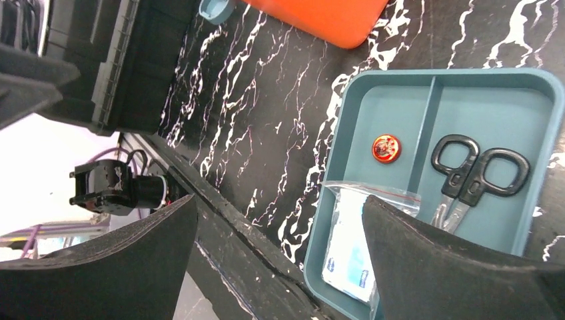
Input: In the camera frame (x right, y down, z forward), what are the coordinates of the small round orange-red disc if the origin is placed at the point where the gripper's fingertips meet? Use meters.
Output: (0.096, -0.032, 0.111)
Input: Locate the scissors in 3D relative to the camera. Output x, y, z in meters, where the axes are x right, y down, z forward.
Output: (0.141, 0.017, 0.220)
